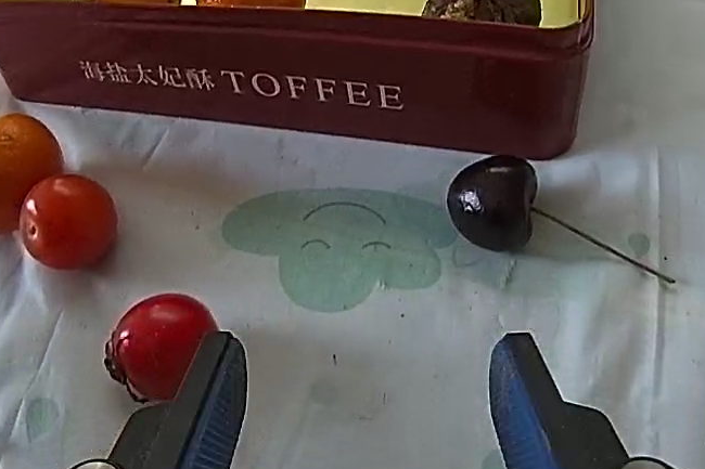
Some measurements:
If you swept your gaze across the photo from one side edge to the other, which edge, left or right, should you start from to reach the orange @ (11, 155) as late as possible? right
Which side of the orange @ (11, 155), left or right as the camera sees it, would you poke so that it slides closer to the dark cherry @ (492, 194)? left
